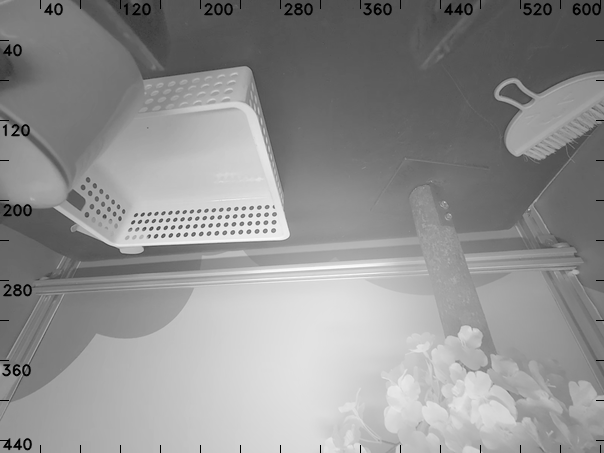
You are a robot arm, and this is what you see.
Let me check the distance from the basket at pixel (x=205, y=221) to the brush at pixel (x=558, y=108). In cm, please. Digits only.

52.3

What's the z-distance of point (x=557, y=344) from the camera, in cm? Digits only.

46.3

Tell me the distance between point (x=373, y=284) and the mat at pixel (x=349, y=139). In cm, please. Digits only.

33.9

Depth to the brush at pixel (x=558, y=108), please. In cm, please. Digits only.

31.3

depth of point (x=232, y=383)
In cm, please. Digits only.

52.8

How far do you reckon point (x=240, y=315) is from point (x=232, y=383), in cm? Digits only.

12.4

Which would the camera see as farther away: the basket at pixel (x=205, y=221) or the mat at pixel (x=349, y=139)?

basket

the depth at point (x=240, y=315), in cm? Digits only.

59.4

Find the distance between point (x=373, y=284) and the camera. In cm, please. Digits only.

58.0

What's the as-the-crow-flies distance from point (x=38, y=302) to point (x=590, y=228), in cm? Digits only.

121.0

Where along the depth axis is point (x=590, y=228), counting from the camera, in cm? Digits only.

44.4

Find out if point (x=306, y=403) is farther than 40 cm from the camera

Yes.

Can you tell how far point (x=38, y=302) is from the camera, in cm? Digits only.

65.6

